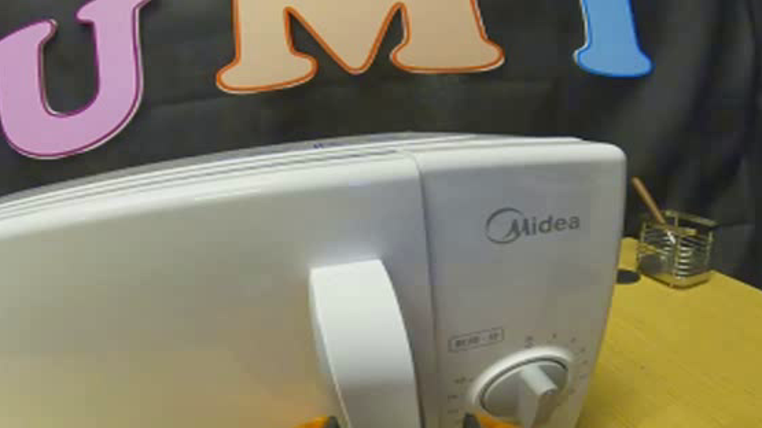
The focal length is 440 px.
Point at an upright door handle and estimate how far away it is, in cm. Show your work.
Location: (368, 383)
Edge pixels: (332, 397), (417, 379)
Span in the image = √((417 − 332)² + (397 − 379)²) = 87 px
Actual span ≈ 2.4 cm
Distance from the camera = focal length × actual span / span in the image = 440 × 2.4 / 87 = 12.1 cm
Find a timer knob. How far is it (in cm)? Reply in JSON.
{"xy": [523, 390], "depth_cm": 15.6}
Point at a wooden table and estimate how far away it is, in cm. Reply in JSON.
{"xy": [750, 403], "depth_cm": 24.4}
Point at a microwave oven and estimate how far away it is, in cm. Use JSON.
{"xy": [229, 307], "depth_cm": 12.8}
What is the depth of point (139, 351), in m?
0.129
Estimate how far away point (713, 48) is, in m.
0.515
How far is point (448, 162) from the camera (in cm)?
12.4
